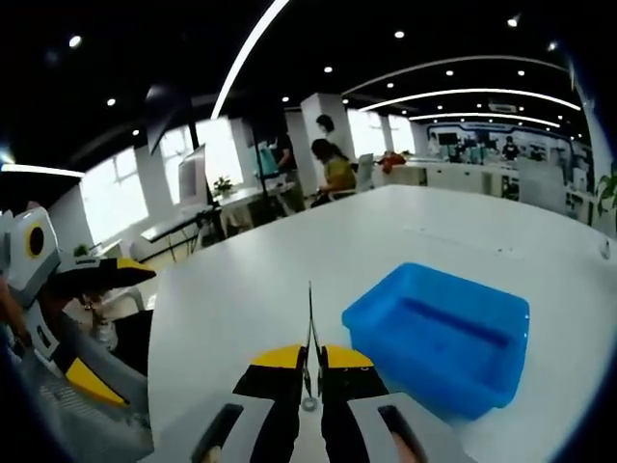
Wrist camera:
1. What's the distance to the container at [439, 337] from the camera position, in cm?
Around 17.0 centimetres
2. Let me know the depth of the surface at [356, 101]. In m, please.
Around 4.330 metres
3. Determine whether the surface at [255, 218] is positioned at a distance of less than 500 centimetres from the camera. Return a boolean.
True
